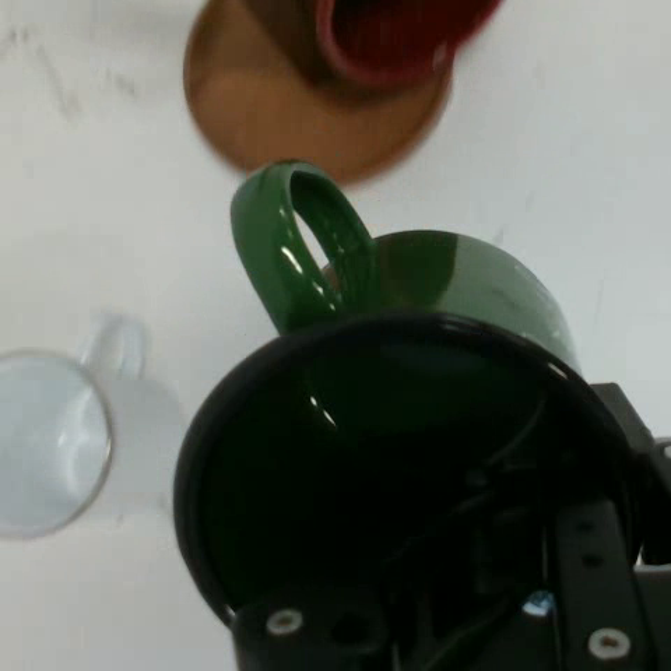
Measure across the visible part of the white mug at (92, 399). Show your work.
True size ≈ 9.9 cm
Edges: (92, 332), (92, 522)
Apparent size = 522 − 332 = 190 px
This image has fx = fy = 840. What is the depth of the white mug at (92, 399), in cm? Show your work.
Distance from the camera = focal length × true size ÷ apparent size = 840 × 9.9 ÷ 190 = 43.8 cm
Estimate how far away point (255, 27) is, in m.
0.446
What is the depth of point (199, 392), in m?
0.438
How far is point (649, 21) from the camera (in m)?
0.426
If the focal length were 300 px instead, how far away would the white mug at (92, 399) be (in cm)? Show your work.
Distance from the camera = focal length × true size ÷ apparent size = 300 × 9.9 ÷ 190 = 15.6 cm
